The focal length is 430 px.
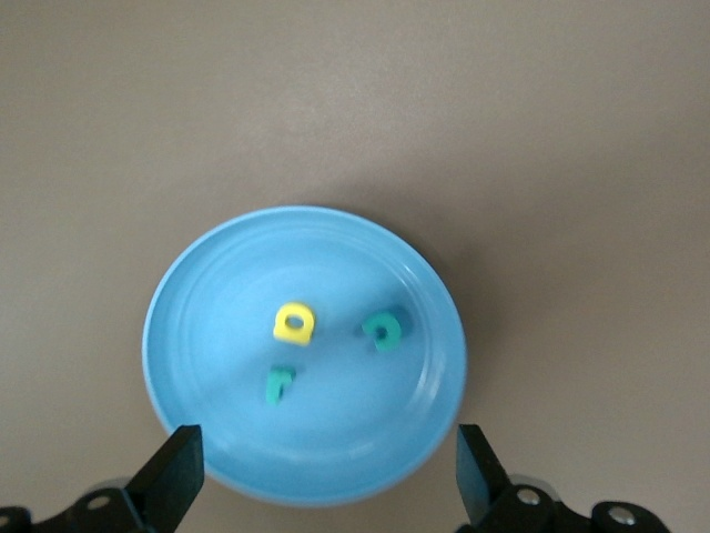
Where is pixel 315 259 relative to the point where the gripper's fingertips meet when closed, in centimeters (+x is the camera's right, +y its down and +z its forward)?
(-1.6, -7.0, 10.3)

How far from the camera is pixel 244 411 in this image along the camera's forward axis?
289mm

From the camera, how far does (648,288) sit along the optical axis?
280 mm

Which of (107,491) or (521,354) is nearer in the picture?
(107,491)

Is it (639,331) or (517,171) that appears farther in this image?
(639,331)

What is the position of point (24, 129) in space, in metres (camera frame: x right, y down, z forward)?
(-0.200, -0.085, 0.256)

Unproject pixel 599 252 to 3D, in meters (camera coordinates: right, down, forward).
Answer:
(0.155, -0.012, 0.275)

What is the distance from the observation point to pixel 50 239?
0.889 ft

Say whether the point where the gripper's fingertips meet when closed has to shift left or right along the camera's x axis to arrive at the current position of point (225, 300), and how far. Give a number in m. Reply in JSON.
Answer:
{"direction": "left", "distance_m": 0.074}

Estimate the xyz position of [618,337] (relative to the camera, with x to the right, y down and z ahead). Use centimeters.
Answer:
(17.5, 4.4, 28.8)

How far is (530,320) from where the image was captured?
0.285 metres

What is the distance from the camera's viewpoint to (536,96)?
0.833 ft

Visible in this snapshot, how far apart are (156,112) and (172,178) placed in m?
0.039

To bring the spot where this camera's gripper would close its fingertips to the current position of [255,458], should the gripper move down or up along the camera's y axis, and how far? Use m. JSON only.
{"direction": "down", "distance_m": 0.065}

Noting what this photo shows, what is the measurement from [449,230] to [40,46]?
26.3 cm

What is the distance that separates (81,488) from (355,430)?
0.682 feet

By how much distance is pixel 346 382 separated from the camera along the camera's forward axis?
0.285 m

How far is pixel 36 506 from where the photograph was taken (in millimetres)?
315

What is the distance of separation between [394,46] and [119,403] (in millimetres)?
295

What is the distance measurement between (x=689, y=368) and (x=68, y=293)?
421 millimetres

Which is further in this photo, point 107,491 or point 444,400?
point 444,400

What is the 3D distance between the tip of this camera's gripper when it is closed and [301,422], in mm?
136

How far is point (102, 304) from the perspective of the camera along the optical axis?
281 mm

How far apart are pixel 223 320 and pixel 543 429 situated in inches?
9.18

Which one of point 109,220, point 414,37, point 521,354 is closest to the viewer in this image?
point 414,37

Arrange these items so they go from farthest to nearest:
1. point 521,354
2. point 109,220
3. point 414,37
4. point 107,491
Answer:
point 521,354
point 109,220
point 414,37
point 107,491

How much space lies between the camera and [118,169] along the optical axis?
26.2 cm
